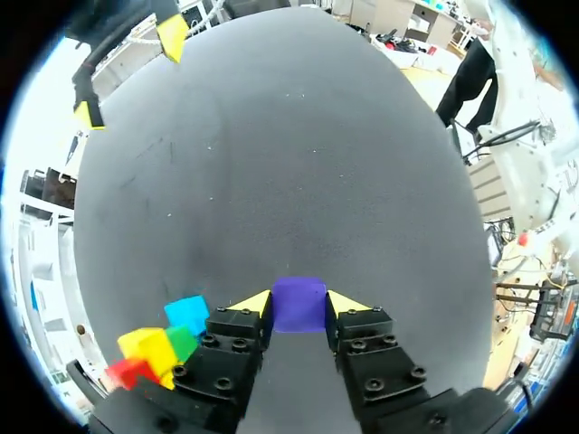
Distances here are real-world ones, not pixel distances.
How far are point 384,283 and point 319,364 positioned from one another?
102mm

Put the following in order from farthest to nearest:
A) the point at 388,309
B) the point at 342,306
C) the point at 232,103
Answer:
the point at 232,103 > the point at 388,309 > the point at 342,306

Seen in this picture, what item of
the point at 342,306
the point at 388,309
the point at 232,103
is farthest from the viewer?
the point at 232,103

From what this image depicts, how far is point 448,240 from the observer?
0.158 m

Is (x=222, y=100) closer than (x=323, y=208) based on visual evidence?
No

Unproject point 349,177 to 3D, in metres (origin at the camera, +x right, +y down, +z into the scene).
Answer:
(0.048, -0.040, 0.170)

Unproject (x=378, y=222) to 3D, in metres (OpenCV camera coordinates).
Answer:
(0.074, 0.002, 0.164)

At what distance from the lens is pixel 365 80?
0.621 ft

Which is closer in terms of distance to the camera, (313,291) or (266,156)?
(313,291)

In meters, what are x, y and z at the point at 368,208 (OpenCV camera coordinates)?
(0.064, -0.012, 0.166)

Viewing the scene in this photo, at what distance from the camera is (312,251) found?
0.162m

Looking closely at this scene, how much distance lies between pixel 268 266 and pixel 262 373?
118 millimetres

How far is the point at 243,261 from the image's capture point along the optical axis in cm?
16.3

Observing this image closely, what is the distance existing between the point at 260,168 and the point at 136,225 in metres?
0.173

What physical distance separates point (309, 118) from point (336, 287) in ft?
0.555

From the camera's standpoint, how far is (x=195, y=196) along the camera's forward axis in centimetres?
17.3

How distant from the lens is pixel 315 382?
14.2cm

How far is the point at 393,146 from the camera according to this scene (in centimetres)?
17.4

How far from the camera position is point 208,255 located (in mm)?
165

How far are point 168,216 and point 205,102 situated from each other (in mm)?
153

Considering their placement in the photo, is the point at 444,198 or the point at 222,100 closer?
the point at 444,198

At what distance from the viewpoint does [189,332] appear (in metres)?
0.120

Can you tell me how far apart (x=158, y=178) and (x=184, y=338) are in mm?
177
